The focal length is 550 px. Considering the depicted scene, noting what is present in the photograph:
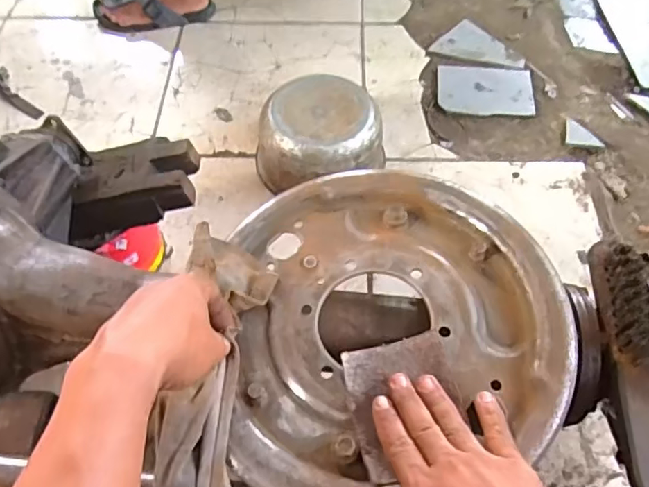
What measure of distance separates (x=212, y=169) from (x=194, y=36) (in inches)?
14.64

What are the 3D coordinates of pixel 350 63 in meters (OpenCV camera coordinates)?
(0.055, -0.379, 1.154)

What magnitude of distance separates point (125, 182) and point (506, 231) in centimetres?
50.0

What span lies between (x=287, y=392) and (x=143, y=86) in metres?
0.886

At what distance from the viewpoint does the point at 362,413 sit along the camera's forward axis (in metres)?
0.410

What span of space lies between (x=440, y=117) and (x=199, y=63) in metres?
0.513

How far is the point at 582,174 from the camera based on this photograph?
3.224 feet

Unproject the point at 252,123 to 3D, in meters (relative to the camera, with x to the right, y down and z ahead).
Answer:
(-0.139, -0.230, 1.050)

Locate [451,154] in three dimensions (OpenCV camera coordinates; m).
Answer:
(0.237, -0.166, 1.020)

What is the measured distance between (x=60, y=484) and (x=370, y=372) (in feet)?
0.761

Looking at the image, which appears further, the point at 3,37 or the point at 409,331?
the point at 3,37

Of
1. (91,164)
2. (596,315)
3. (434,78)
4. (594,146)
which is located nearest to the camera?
(596,315)

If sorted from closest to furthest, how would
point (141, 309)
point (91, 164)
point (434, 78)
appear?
point (141, 309) → point (91, 164) → point (434, 78)

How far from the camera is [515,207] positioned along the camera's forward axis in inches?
36.99

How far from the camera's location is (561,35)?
1.193m

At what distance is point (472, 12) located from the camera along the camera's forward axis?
4.043 ft

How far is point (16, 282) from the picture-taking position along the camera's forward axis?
0.463 meters

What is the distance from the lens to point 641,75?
112.7 centimetres

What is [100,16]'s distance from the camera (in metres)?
1.177

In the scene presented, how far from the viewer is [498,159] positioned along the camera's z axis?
1.014m

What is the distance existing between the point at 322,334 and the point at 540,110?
0.814 meters

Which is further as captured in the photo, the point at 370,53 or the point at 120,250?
the point at 370,53

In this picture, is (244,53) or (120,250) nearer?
(120,250)
